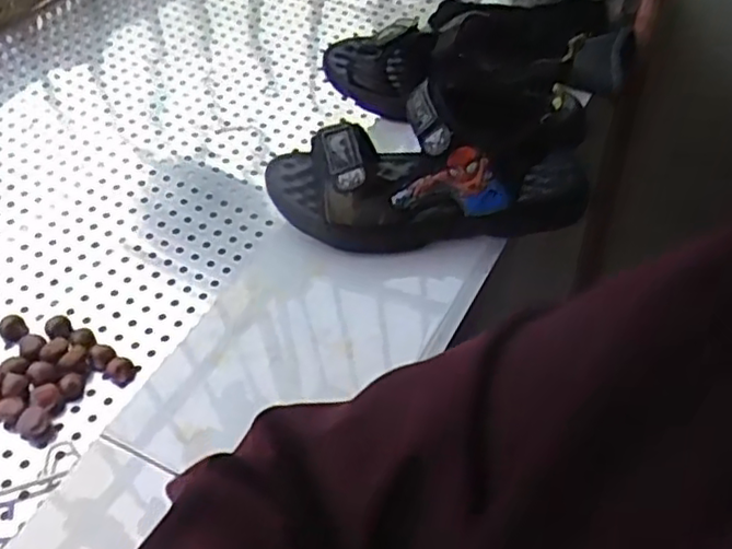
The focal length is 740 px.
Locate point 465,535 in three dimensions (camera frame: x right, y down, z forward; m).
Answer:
(0.028, 0.074, 0.207)

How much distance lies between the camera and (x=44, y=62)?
0.868 metres

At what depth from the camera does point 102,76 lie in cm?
86.1

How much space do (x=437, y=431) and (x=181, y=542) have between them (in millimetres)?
88

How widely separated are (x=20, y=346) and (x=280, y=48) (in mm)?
492

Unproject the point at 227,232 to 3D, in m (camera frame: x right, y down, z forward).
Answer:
(-0.136, -0.041, 0.718)

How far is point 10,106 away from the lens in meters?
0.809

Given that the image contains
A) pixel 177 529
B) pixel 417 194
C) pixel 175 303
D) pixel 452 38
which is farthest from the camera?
pixel 175 303

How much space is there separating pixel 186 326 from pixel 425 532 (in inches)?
18.27

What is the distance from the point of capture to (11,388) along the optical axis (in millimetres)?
580

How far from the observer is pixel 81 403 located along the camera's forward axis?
1.929 ft

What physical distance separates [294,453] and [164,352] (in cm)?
39.7

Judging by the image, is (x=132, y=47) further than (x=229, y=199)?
Yes

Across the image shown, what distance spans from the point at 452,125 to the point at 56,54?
0.613 meters

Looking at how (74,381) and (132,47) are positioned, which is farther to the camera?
(132,47)

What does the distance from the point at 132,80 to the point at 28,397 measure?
42.5cm

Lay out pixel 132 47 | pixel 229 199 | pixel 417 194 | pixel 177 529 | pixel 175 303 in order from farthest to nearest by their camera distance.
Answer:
pixel 132 47
pixel 229 199
pixel 175 303
pixel 417 194
pixel 177 529

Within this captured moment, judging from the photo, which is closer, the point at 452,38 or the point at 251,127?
the point at 452,38

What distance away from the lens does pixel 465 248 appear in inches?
20.01

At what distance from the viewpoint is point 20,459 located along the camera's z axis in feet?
1.807

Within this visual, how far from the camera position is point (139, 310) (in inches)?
25.62

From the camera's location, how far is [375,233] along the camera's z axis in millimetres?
487

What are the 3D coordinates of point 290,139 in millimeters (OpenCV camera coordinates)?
(-84, -150, 816)
